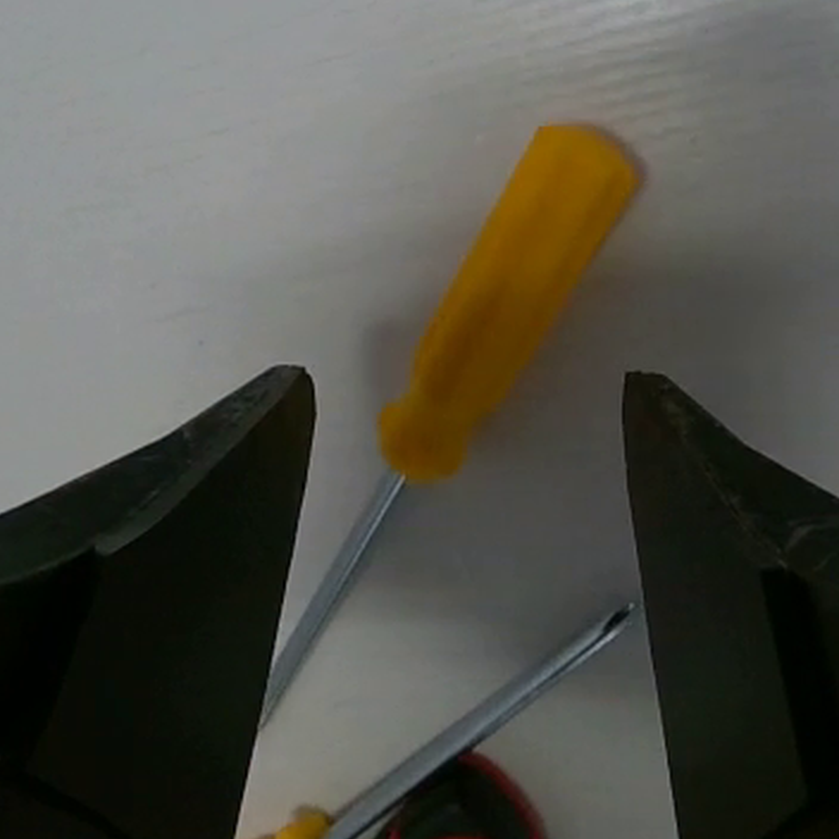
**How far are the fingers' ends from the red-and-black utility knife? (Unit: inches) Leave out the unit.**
4.0

